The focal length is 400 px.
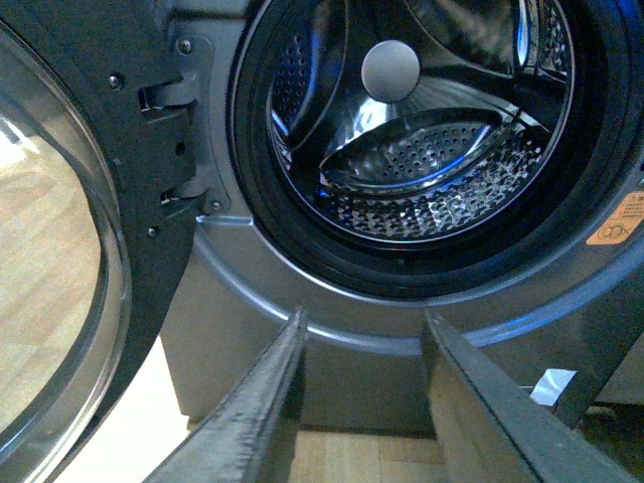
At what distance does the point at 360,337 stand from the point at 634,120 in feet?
1.201

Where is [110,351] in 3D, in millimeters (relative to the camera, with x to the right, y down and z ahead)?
(-159, 78, 300)

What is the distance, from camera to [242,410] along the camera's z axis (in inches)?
2.62

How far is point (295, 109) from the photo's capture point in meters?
0.855

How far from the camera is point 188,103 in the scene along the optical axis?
35.1cm

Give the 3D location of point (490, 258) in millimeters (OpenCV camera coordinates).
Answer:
(197, 13, 468)

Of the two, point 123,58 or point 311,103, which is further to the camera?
point 311,103

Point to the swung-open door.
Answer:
(60, 262)

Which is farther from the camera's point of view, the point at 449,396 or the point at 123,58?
the point at 123,58

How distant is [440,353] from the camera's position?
86 mm

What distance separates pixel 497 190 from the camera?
2.405 feet

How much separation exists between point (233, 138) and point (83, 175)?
177mm

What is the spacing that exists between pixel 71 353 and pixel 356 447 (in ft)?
1.577

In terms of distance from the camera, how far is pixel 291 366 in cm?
7.8

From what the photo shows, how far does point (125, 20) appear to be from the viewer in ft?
0.874

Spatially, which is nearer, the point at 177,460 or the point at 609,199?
the point at 177,460

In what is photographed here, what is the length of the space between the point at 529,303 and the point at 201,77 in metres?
0.436

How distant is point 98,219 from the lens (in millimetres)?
255
